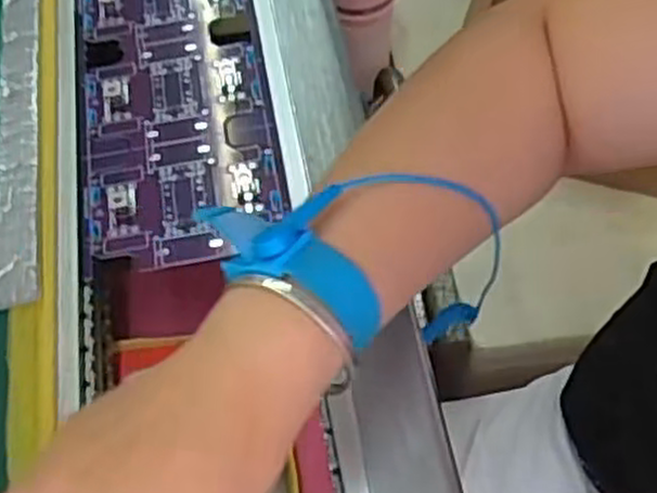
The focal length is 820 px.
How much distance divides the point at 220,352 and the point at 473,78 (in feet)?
0.568

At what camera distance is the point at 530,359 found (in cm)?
63.9

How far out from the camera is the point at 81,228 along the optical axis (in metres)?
0.431

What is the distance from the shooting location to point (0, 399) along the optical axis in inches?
15.24

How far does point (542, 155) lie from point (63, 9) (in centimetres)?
32.4

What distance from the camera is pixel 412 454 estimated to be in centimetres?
35.4

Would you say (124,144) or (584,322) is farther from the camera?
(584,322)

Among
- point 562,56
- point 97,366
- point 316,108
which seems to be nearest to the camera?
point 562,56

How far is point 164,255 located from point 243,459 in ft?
0.601

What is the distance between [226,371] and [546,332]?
406mm

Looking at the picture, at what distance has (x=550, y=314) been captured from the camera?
62.4 cm

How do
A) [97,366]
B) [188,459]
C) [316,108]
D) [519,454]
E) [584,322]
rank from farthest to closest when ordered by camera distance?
[584,322] > [519,454] > [316,108] > [97,366] > [188,459]

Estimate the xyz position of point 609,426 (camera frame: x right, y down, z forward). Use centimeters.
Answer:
(15.2, 9.8, 45.7)

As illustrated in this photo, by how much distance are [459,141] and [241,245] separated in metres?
0.120

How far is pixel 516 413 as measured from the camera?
20.47 inches

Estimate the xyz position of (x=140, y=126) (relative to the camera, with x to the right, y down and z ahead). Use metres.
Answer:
(-0.109, -0.069, 0.473)

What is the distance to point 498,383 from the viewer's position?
25.40 inches

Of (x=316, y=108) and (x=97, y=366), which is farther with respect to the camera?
(x=316, y=108)

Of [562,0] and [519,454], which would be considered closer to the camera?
[562,0]

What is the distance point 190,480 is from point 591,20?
0.790ft

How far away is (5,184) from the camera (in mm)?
431

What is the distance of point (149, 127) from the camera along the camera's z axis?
47.2 cm

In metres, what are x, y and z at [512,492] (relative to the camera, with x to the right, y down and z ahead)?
(0.108, 0.145, 0.490)
